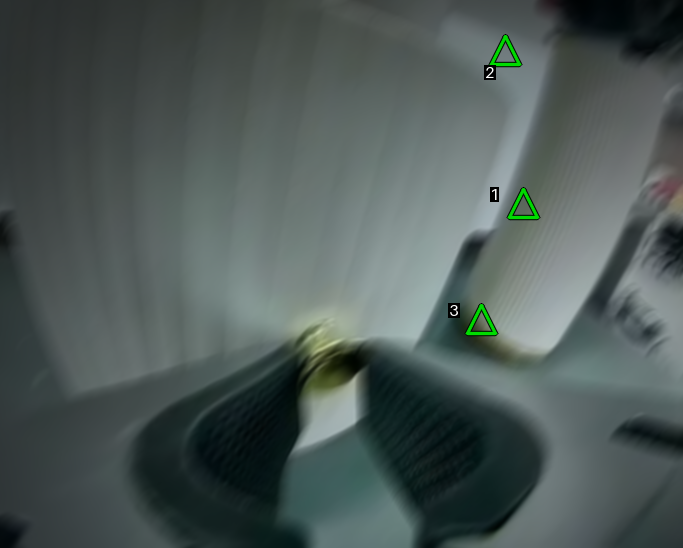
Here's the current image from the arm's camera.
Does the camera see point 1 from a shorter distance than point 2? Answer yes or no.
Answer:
yes
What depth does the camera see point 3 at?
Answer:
28.6 inches or so.
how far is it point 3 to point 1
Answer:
Best guess: 11.9 inches.
